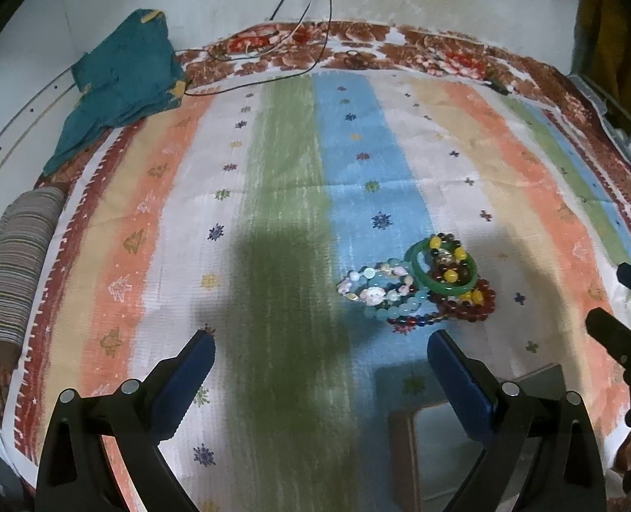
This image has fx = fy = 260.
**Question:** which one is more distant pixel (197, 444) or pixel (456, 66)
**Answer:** Pixel (456, 66).

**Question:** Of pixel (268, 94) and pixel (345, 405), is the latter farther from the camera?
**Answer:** No.

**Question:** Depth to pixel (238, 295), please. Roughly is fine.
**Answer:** 24 cm.

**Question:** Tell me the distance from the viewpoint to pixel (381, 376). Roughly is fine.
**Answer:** 20 cm.

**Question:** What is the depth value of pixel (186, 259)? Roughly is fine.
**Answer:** 27 cm.

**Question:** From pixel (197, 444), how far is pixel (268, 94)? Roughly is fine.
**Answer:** 57 cm.

